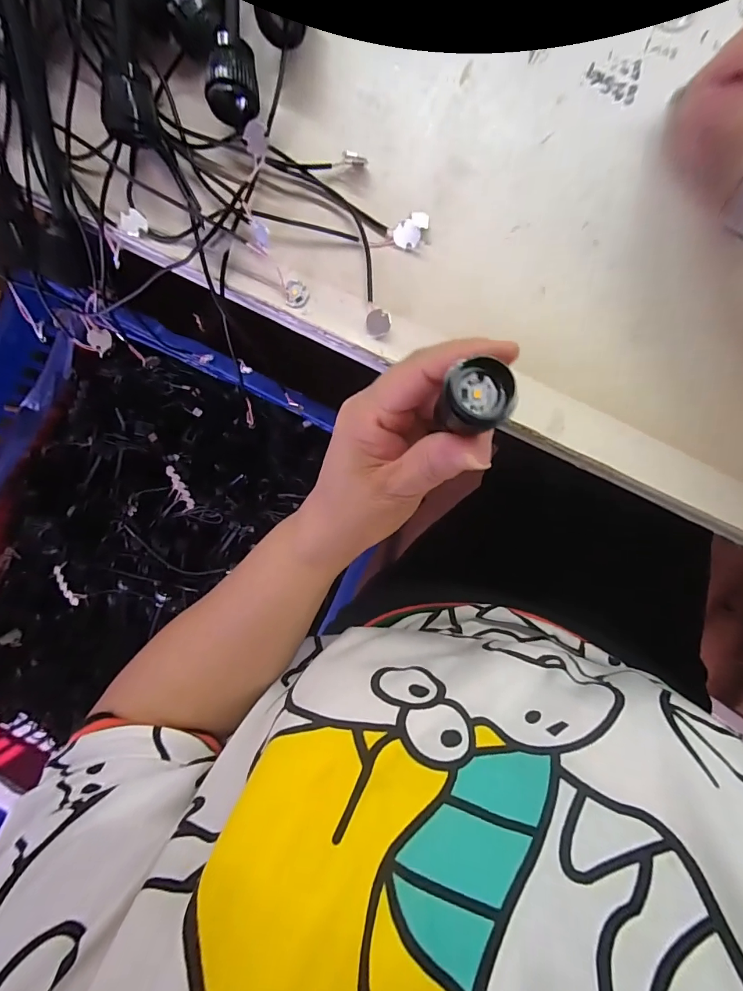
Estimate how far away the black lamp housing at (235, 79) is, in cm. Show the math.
Edge pixels: (226, 42), (239, 132)
True size: about 5.2 cm
Apparent size = sqrt((239 - 226)^2 + (132 - 42)^2) = 91 px
Focal length: about 430 px
Distance = focal length * true size / apparent size = 430 * 5.2 / 91 = 24.6 cm
